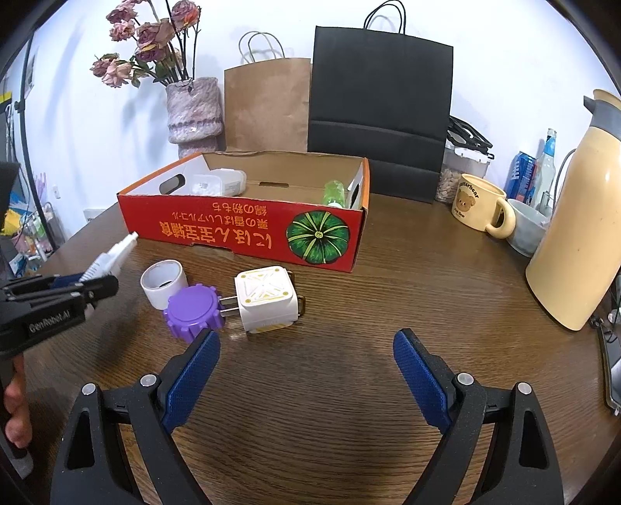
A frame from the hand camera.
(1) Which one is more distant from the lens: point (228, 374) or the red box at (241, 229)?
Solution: the red box at (241, 229)
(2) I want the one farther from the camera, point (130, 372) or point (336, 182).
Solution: point (336, 182)
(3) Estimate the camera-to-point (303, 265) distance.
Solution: 24.4 cm
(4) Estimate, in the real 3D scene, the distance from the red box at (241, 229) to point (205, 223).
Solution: 4.4 cm
